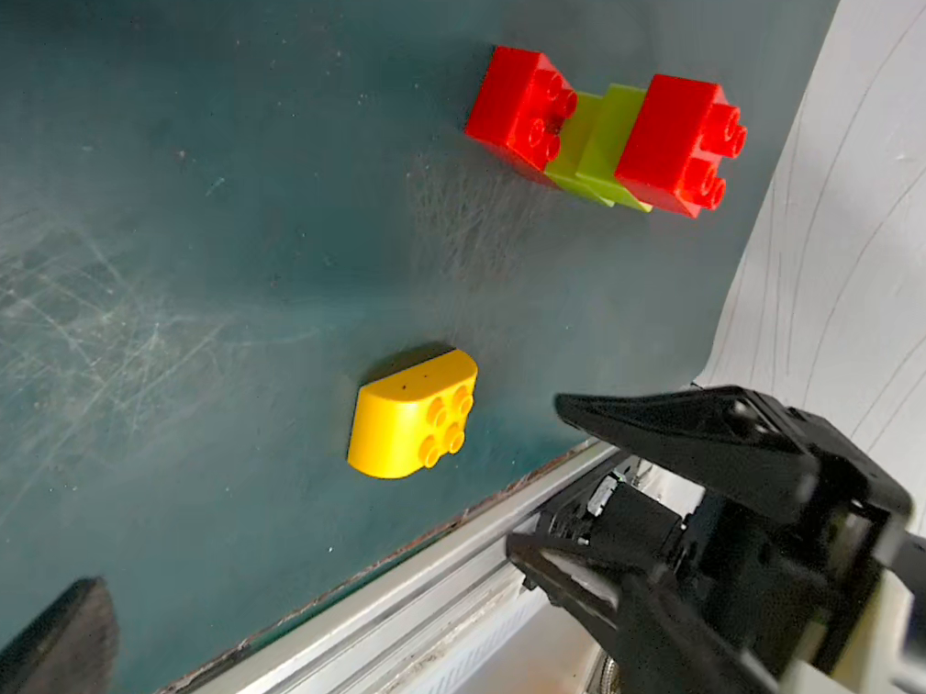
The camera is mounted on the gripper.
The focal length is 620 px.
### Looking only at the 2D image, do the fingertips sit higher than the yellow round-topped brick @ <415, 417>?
No.

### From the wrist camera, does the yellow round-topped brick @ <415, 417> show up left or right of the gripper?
Right.

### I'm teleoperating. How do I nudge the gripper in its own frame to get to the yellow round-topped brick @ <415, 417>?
0.6 inches right, 2.4 inches down and 4.7 inches forward.

